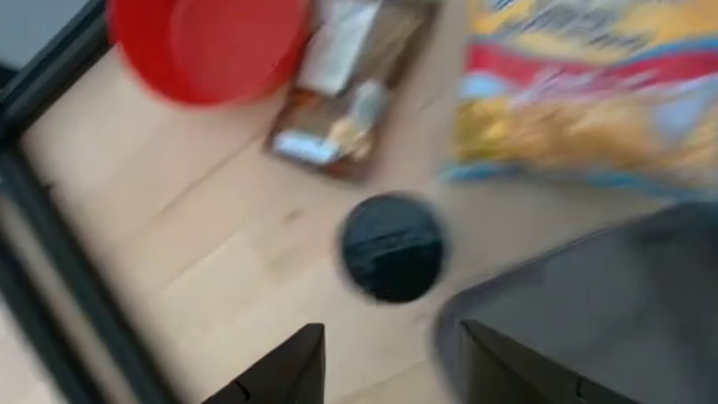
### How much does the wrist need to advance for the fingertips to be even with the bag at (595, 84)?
11 centimetres

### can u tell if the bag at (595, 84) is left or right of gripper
right

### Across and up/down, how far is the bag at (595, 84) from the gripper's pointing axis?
right 10 centimetres / up 6 centimetres

